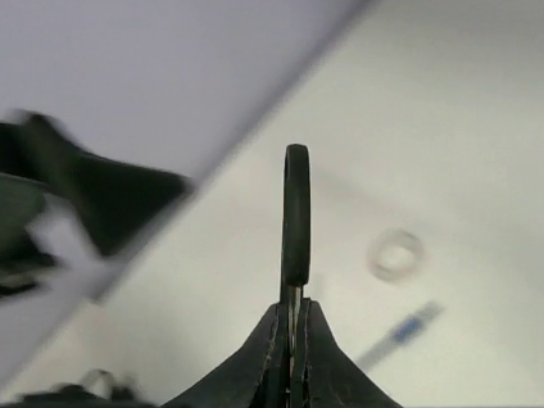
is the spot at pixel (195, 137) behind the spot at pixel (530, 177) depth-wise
Yes.
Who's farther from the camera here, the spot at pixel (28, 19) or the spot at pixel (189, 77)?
The spot at pixel (189, 77).
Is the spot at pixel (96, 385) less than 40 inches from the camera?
Yes.
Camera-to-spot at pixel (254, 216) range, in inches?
26.0 inches.
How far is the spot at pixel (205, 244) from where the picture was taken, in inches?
26.9 inches.
